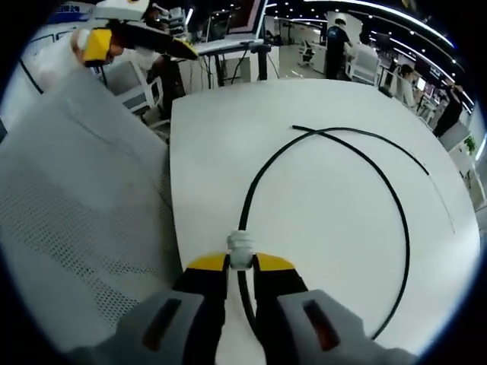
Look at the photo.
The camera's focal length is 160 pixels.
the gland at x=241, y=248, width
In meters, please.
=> Something like 0.018 meters.
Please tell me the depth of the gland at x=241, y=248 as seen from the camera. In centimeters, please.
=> The depth is 11.7 centimeters.
